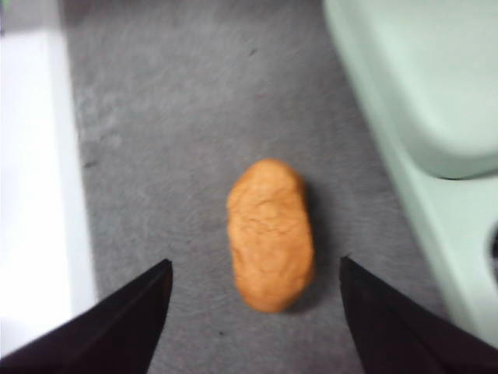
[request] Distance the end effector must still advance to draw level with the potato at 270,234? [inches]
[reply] 3.0 in.
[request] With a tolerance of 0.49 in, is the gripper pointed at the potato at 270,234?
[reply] nope
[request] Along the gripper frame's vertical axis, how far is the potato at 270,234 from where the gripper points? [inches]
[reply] 1.1 in down.
